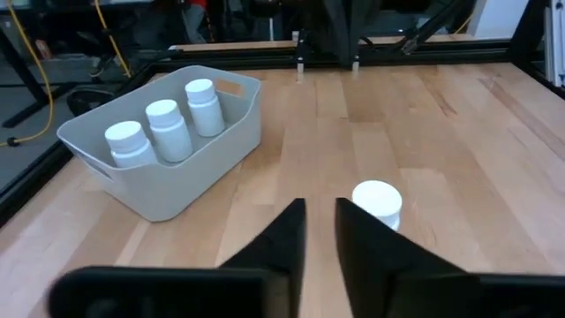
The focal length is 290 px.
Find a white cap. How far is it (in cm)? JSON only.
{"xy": [200, 89], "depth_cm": 35.8}
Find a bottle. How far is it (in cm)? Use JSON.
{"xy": [173, 144], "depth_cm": 34.6}
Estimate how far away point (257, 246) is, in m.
0.067
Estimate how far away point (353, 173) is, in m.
0.330
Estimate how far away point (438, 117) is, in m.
0.412
